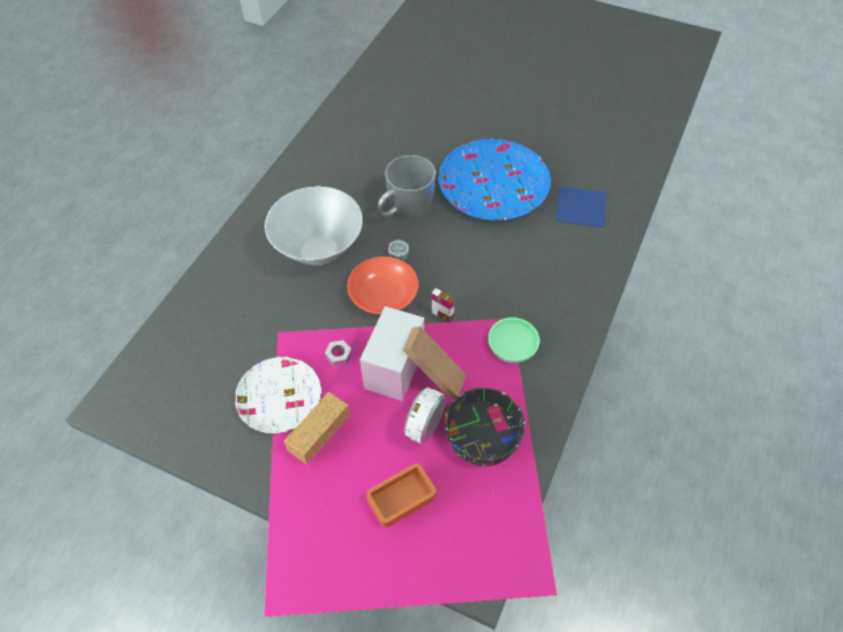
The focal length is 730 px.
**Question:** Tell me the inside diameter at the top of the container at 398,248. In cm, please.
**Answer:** About 3 centimetres

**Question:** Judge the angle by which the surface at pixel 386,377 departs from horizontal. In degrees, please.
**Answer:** About 90 degrees

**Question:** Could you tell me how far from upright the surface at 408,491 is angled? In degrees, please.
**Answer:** About 90 degrees

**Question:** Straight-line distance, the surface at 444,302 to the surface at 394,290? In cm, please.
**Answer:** About 12 centimetres

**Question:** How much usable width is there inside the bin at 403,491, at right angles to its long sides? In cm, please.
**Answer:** About 5 centimetres

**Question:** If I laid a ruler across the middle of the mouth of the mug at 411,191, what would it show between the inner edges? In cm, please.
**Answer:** About 9 centimetres

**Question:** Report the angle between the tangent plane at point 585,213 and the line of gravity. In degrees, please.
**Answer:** About 90 degrees

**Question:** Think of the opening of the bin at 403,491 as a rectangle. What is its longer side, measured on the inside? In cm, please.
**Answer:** About 8 centimetres

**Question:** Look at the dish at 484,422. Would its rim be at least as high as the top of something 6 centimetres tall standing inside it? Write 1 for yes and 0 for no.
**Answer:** 0

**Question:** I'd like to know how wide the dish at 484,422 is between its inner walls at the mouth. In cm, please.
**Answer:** About 12 centimetres

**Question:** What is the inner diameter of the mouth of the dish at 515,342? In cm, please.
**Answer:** About 8 centimetres

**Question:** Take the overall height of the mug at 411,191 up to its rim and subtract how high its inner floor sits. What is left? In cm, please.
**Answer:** About 9 centimetres

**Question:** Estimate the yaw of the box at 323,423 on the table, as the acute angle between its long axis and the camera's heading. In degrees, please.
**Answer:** About 37 degrees

